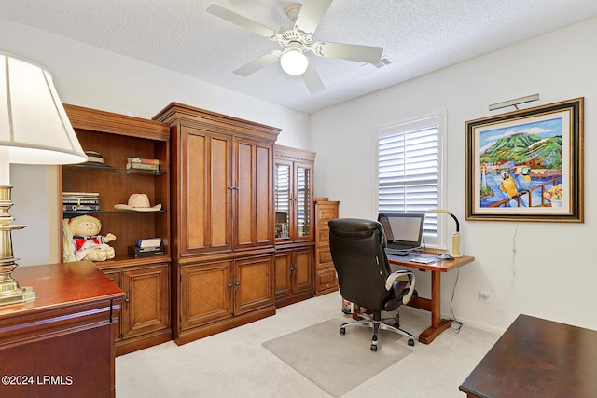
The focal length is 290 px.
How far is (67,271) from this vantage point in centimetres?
144

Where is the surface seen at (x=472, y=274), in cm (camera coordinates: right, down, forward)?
(184, 80, 306)

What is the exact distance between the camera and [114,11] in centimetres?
229

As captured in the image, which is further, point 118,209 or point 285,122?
point 285,122

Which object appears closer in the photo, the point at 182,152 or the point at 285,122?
the point at 182,152

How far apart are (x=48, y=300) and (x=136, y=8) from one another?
7.42 feet

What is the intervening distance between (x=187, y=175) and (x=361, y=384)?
2.26 meters

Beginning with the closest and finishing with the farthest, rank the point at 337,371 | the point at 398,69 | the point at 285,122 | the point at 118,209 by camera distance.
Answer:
the point at 337,371 → the point at 118,209 → the point at 398,69 → the point at 285,122

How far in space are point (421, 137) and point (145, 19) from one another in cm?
304

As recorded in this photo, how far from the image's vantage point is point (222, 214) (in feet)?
9.84

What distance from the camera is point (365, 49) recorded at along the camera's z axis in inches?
83.7

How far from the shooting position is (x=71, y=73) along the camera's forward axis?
2.67 metres

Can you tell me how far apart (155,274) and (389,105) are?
3.35 meters

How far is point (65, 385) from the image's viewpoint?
3.19ft

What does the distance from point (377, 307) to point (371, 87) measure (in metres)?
2.72

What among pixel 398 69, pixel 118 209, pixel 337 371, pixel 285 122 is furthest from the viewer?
pixel 285 122

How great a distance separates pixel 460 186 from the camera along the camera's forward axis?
317cm

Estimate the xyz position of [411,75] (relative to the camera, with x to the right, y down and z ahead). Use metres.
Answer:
(1.34, -1.47, 3.43)

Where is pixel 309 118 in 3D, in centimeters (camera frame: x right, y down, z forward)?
(18, -136, 491)

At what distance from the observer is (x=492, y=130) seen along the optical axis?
292cm

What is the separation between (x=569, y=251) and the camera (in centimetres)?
251

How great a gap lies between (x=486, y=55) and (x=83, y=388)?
3.94 metres
